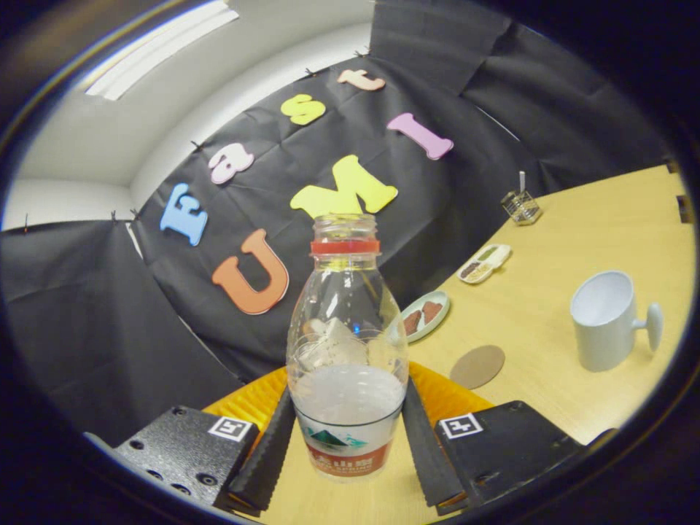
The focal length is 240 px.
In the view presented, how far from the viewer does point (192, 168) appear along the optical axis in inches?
37.46

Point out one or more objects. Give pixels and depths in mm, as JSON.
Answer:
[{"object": "bottle", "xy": [347, 343], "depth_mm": 88}]

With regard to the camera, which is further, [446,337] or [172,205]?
[172,205]

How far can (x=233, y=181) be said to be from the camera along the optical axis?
927mm

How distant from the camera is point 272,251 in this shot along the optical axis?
2.906ft

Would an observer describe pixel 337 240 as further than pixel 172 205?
No

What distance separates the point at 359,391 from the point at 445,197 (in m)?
0.90

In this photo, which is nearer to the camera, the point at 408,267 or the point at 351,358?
the point at 351,358

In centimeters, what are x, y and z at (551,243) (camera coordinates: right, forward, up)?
(49.3, 42.8, 5.9)

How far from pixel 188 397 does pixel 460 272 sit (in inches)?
42.58

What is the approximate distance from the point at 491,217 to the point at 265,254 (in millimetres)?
912

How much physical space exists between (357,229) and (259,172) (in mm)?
1009

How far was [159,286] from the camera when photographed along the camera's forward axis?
2.802 feet

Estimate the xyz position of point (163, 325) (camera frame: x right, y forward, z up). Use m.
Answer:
(-0.749, 0.711, -0.281)

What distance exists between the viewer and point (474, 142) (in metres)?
0.83

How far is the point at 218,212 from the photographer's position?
3.034 ft

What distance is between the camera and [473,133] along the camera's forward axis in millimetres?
830

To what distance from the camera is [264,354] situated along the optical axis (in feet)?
2.85
